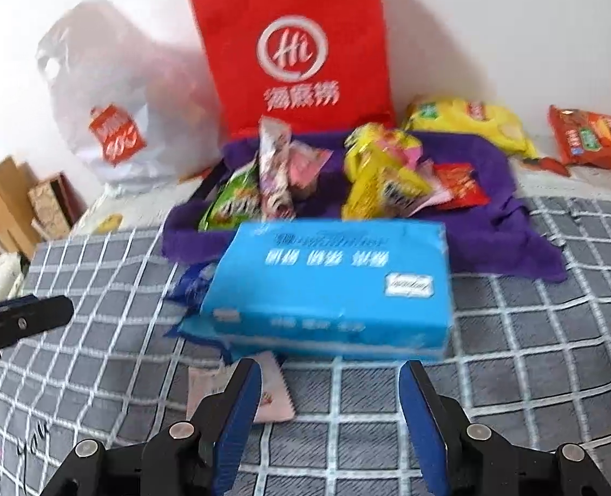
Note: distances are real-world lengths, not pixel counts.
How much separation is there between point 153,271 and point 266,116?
9.71 inches

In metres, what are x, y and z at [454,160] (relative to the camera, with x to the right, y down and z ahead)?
(0.176, -0.109, 0.362)

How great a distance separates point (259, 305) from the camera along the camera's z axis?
19.7 centimetres

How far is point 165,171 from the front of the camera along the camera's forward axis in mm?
464

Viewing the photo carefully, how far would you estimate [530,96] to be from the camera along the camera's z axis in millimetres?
411

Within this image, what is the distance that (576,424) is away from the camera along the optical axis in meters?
0.139

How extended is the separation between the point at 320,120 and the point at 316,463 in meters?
0.382

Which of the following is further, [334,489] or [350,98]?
[350,98]

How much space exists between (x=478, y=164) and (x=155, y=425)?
406 mm

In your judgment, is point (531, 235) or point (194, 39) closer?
point (531, 235)

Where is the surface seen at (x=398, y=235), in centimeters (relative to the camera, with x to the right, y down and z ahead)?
(6.1, -0.9, 21.3)

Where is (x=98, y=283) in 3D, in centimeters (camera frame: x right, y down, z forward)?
(-24.0, 3.5, 33.2)

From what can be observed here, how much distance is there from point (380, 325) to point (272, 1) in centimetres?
36.7

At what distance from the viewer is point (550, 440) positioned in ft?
0.456

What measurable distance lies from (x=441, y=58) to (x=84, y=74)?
504 mm

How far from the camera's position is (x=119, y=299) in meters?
0.304

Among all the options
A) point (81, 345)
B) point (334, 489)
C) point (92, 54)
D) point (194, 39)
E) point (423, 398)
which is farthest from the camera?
point (194, 39)

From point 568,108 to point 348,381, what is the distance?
56.3 centimetres

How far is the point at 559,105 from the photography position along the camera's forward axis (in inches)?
15.78

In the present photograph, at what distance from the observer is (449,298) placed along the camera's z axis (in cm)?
17.5

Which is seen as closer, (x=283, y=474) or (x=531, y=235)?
(x=283, y=474)

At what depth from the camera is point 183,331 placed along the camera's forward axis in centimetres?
26.0

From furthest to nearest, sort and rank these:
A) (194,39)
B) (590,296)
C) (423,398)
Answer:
(194,39)
(590,296)
(423,398)
